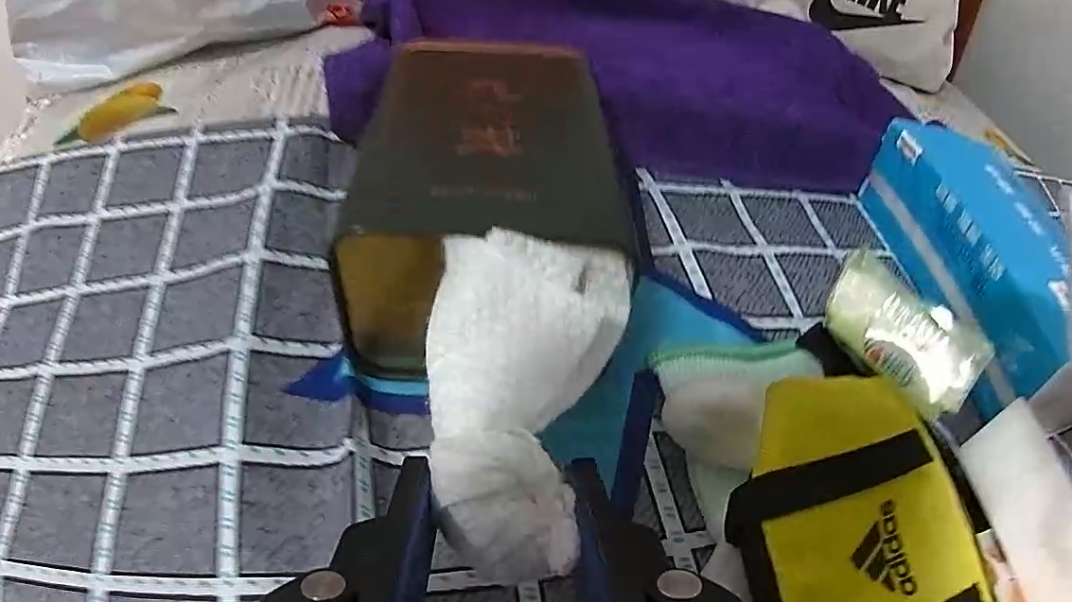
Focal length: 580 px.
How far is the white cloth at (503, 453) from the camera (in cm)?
12.9
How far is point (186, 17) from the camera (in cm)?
29.8
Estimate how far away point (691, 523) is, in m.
0.152
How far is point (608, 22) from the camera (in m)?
0.383
